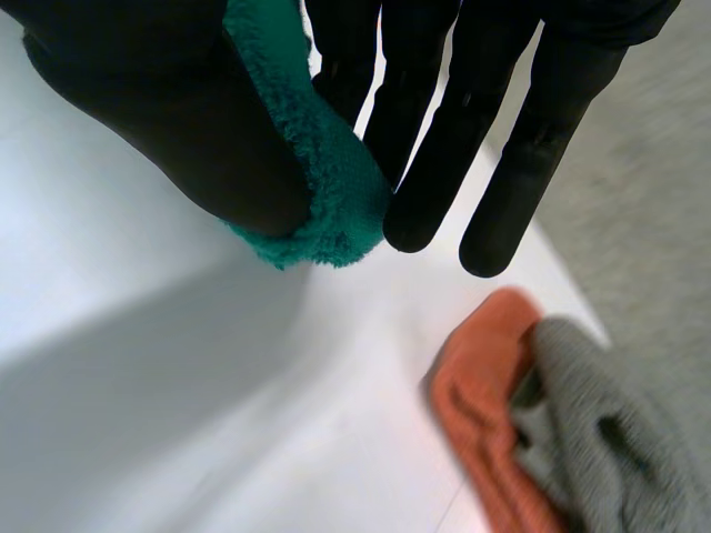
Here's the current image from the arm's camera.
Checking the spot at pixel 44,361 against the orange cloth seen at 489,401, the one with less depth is the spot at pixel 44,361.
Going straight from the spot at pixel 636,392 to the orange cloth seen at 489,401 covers 9.4 centimeters.
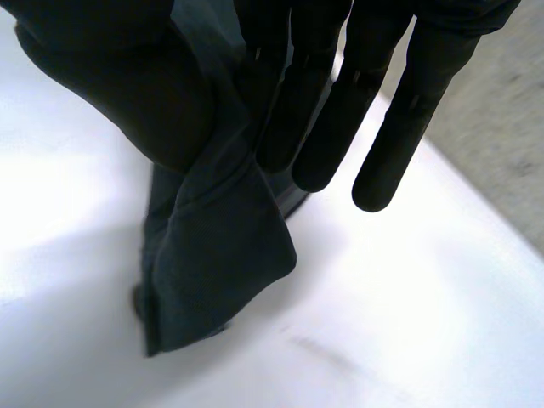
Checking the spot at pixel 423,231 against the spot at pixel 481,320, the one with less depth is the spot at pixel 481,320.
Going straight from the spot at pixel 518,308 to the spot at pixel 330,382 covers 27.3 centimeters.
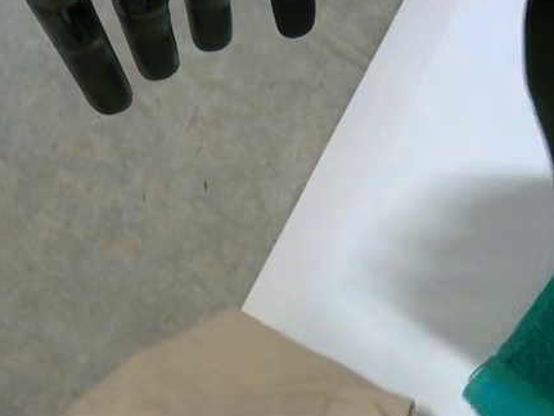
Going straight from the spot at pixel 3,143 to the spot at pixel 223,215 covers 22.9 centimeters.
